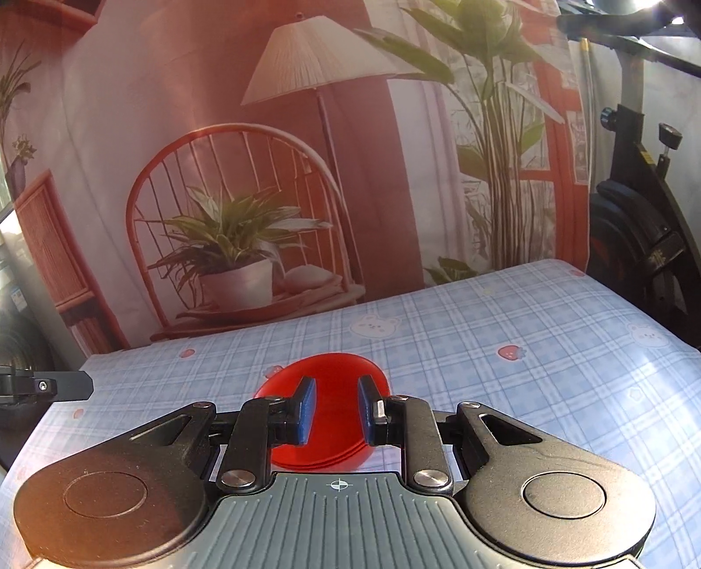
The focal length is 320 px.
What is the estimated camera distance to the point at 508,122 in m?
0.434

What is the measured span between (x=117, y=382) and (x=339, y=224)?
0.464 meters

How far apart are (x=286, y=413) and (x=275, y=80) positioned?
49.8cm

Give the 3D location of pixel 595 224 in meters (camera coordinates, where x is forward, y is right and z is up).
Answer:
(0.580, 0.620, 0.192)

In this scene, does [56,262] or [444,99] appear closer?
[444,99]

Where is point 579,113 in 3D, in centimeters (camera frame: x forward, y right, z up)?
(41.0, 46.6, 36.7)

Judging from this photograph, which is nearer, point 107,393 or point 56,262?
point 107,393

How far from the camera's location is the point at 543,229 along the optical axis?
52.2 cm

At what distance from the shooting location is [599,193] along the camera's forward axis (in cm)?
54.4

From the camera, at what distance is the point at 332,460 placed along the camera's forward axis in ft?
0.608

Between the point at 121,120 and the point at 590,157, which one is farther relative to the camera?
the point at 590,157

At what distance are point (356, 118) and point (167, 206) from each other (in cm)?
35.3

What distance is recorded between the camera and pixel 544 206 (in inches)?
19.74

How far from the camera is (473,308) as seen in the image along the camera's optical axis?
0.396 m

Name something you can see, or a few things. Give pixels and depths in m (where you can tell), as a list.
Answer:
- washing machine (18, 350)
- exercise bike (635, 228)
- red bowls (338, 372): 0.290 m

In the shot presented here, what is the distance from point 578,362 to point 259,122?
533mm

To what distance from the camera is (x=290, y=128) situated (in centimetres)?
45.2

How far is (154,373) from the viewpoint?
1.467 feet
